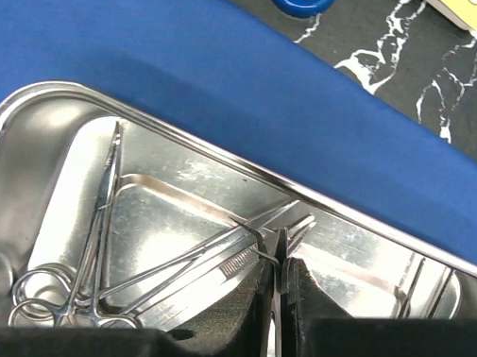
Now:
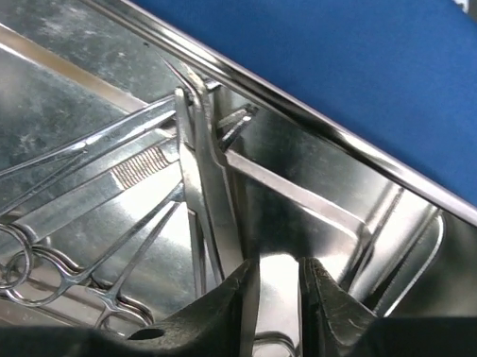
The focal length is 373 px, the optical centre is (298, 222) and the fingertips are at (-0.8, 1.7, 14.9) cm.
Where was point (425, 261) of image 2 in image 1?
[451, 312]
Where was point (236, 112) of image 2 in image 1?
[305, 218]
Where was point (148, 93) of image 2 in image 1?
[245, 211]
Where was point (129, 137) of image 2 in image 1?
[232, 243]
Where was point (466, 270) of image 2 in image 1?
out of view
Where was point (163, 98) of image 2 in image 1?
[257, 214]
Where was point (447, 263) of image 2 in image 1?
[468, 312]
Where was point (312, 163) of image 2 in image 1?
[359, 248]
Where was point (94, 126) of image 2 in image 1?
[208, 237]
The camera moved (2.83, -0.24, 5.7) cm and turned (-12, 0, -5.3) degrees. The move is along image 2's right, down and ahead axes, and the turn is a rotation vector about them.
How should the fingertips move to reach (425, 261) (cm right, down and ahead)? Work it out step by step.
Match in image 1: (451, 312)
Lens distortion: small, but the parallax is too slight for a reliable depth
Estimated depth ≈ 16.1 cm
Right of the camera = (x - centre x) * depth / focal length = (425 - 298) * 16.1 / 373 = 5.5 cm
Down from the camera = (y - centre y) * depth / focal length = (261 - 222) * 16.1 / 373 = 1.7 cm
Offset = (right, down, depth) - fingertips = (5.5, 1.7, 16.1) - (-0.8, 1.7, 14.9) = (6.3, 0.0, 1.2) cm
Is that point where the fingertips would close? no
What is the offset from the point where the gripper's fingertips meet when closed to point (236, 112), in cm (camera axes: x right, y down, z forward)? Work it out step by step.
Match in image 1: (305, 218)
Lens distortion: small
With the camera's turn undone = (305, 218) rotated by (12, 0, 5.3) degrees = (309, 139)
Shift in x = 309 - 236 = 73 px
Pixels from centre = 309 - 298 = 11 px
Depth = (focal length * move right - pixels from centre * move ahead) / shift = (373 * 2.83 - 11 * 5.7) / 73 = (1055.59 - 62.7) / 73 = 992.89 / 73 = 13.6 cm
Right of the camera = (x - centre x) * depth / focal length = (236 - 298) * 13.6 / 373 = -2.3 cm
Down from the camera = (y - centre y) * depth / focal length = (112 - 222) * 13.6 / 373 = -4.0 cm
Offset = (right, down, depth) - fingertips = (-2.3, -4.0, 13.6) - (-0.8, 1.7, 14.9) = (-1.5, -5.7, -1.3) cm
Is that point where the fingertips would close? no
